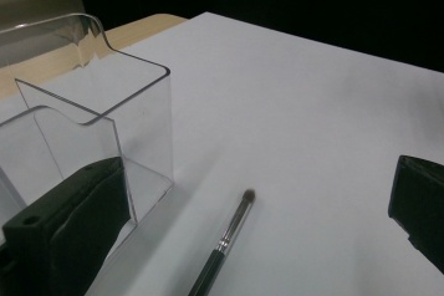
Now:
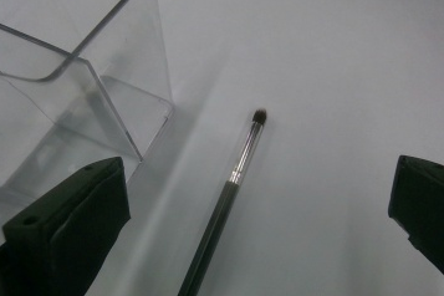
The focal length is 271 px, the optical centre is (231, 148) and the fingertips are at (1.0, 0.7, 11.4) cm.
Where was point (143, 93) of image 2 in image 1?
[149, 171]
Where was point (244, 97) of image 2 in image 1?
[235, 179]
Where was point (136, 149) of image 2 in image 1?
[133, 212]
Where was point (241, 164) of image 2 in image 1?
[229, 235]
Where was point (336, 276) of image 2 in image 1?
out of view
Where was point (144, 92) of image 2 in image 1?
[150, 170]
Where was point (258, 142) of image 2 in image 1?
[246, 217]
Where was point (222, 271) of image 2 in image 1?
out of view
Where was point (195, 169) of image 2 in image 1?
[185, 238]
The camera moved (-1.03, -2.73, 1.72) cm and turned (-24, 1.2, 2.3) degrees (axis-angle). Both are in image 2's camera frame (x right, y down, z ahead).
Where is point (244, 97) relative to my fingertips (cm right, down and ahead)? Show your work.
Match in image 1: (235, 179)
Lens distortion: small
Corrected for the turn = (235, 179) rotated by (24, -1.2, -2.3) degrees = (228, 63)
Disparity in y = 63 − 97 = -34 px
Pixels from centre = 63 − 148 = -85 px
Depth = (focal length × move down − pixels from centre × move ahead) / disparity = (271 × (-2.73) − (-85) × 1.72) / (-34) = (-739.83 − (-146.2)) / (-34) = -593.63 / (-34) = 17.5 cm
Right of the camera = (x − centre x) × depth / focal length = (244 − 231) × 17.5 / 271 = 0.8 cm
Down from the camera = (y − centre y) × depth / focal length = (97 − 148) × 17.5 / 271 = -3.3 cm
From the fingertips = (right, down, depth) − fingertips = (0.8, -3.3, 17.5) − (1.0, 0.7, 11.4) = (-0.2, -4.0, 6.1) cm
Is that point where the fingertips would close? no
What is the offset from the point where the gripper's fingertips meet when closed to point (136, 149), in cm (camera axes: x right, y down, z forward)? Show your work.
Match in image 1: (133, 212)
Lens distortion: small
Corrected for the turn = (133, 212) rotated by (24, -1.2, -2.3) degrees = (128, 101)
Disparity in y = 101 − 149 = -48 px
Pixels from centre = 101 − 148 = -47 px
Depth = (focal length × move down − pixels from centre × move ahead) / disparity = (271 × (-2.73) − (-47) × 1.72) / (-48) = (-739.83 − (-80.84)) / (-48) = -658.99 / (-48) = 13.7 cm
Right of the camera = (x − centre x) × depth / focal length = (136 − 231) × 13.7 / 271 = -4.8 cm
Down from the camera = (y − centre y) × depth / focal length = (149 − 148) × 13.7 / 271 = 0.1 cm
From the fingertips = (right, down, depth) − fingertips = (-4.8, 0.1, 13.7) − (1.0, 0.7, 11.4) = (-5.8, -0.6, 2.3) cm
Is that point where the fingertips would close? no
